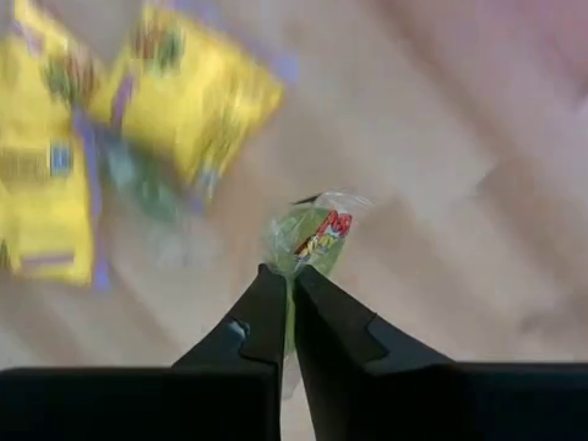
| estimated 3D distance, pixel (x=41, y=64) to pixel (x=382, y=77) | 155 mm |
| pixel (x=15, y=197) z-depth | 176 mm |
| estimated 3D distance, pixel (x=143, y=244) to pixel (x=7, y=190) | 67 mm |
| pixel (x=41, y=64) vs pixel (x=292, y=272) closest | pixel (x=292, y=272) |
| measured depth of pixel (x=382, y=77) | 187 mm |
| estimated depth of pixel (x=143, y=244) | 197 mm |
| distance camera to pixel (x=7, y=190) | 175 mm |
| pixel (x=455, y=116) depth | 190 mm |
